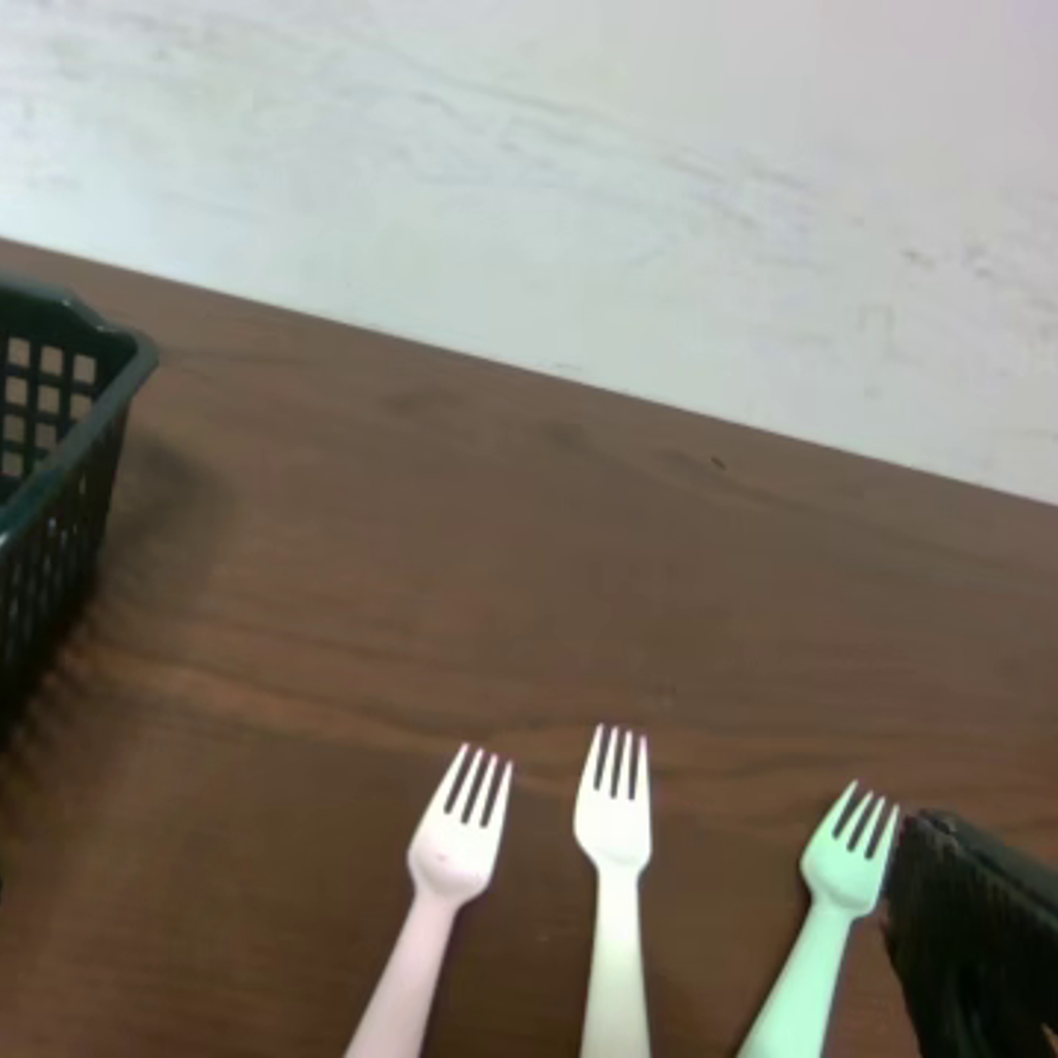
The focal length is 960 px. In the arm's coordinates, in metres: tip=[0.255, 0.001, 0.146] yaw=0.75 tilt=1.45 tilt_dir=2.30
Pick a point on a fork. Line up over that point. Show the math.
Fork: at (456, 836)
Spot straight below the gripper: below the picture
Offset right in the picture ≈ 0.035 m
Offset up in the picture ≈ 0.138 m
Picture right, in the arm's axes = (cos(yaw), sin(yaw)) = (cos(0.75), sin(0.75)) = (0.732, 0.682)
Picture up, in the arm's axes = (-sin(yaw), cos(yaw)) = (-0.682, 0.732)
Move = offset right × picture right + offset up × picture up = 0.035 × (0.732, 0.682) + 0.138 × (-0.682, 0.732) = (-0.068, 0.125) m
Goal = tip + move = (0.255, 0.001) + (-0.068, 0.125) = (0.187, 0.126) m
Length of the move = √((-0.068)² + 0.125²) = 0.142 m
Lined up to begin with (within 0.02 m)? 0.142 ≥ 0.02, so no
